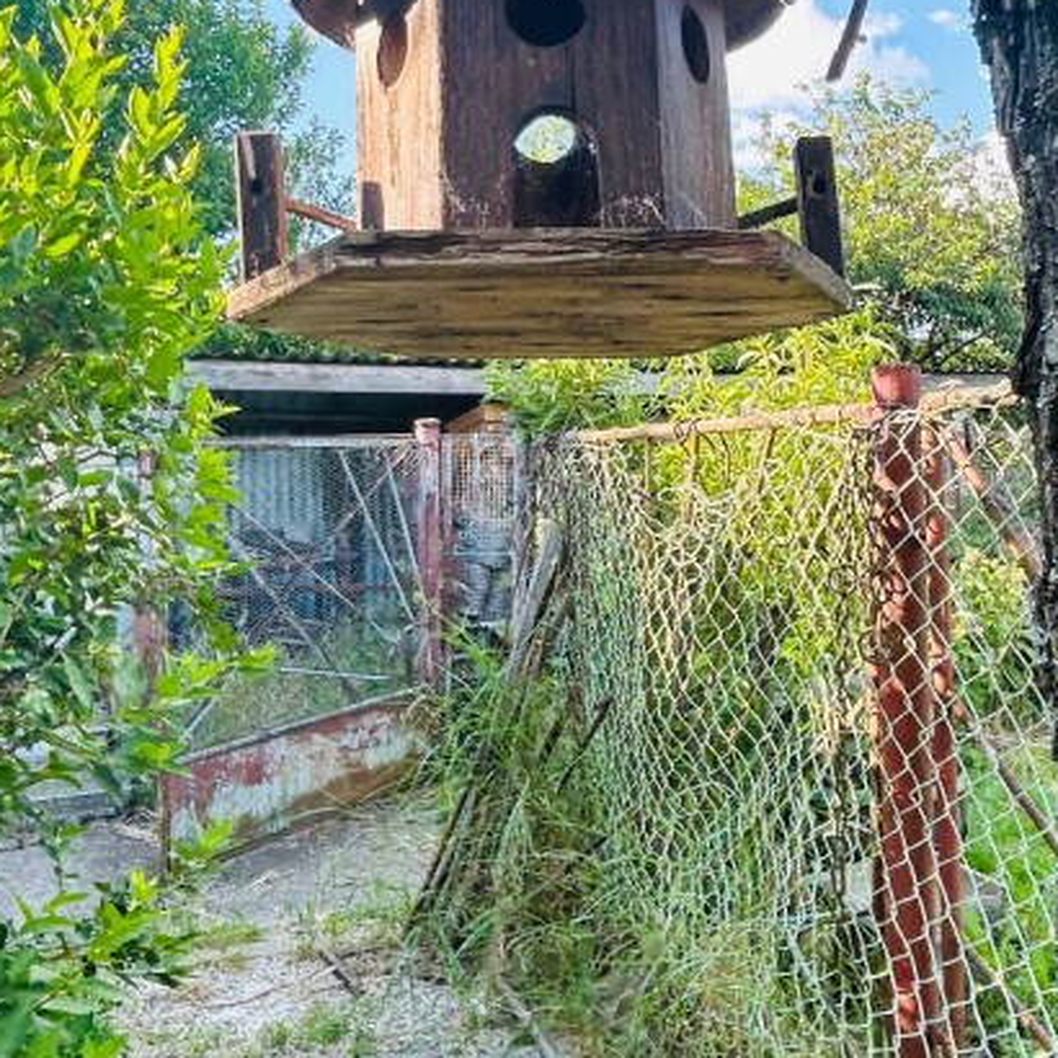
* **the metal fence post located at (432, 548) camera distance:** 4.943 meters.
